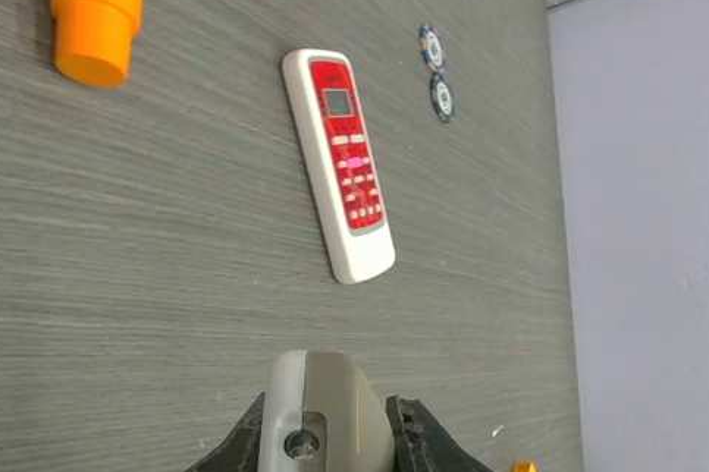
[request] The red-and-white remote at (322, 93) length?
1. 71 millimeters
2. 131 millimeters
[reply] 2.
